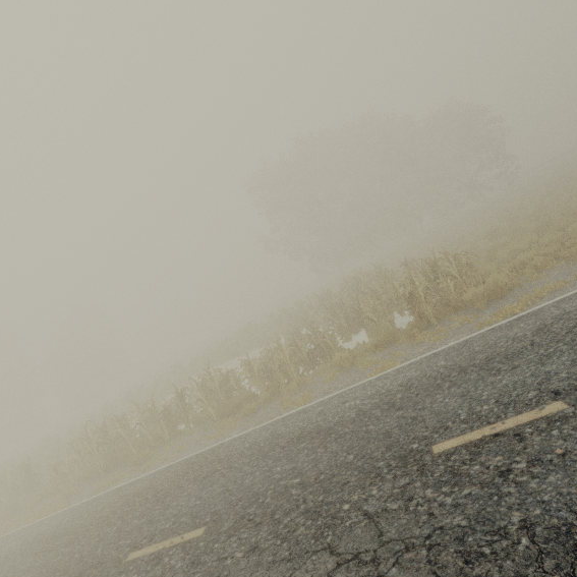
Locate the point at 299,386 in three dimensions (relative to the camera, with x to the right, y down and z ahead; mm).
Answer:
(382, 3271, 11168)

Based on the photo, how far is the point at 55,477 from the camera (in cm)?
1413

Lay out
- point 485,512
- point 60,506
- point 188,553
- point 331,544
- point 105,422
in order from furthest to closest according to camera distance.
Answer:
1. point 105,422
2. point 60,506
3. point 188,553
4. point 331,544
5. point 485,512

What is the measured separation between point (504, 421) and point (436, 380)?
6.63 feet

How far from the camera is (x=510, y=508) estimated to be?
343 centimetres

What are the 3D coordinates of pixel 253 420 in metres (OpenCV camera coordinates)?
(-1.08, 4.13, 10.42)

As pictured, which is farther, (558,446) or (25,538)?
(25,538)

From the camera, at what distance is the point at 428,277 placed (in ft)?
38.1

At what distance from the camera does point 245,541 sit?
4972 millimetres

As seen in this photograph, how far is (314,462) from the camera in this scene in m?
5.98

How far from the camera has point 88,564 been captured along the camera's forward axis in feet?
22.1

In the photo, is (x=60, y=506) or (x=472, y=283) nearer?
(x=472, y=283)

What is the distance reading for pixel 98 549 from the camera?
713 centimetres

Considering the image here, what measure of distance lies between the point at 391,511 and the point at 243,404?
8.64m

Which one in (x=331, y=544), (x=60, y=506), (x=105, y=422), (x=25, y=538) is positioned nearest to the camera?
(x=331, y=544)

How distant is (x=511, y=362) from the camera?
5.76 metres

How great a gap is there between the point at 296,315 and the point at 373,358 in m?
12.0

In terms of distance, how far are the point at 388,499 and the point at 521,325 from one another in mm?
4879

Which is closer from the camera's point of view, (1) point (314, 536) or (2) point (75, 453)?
(1) point (314, 536)

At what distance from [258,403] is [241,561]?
7.07m
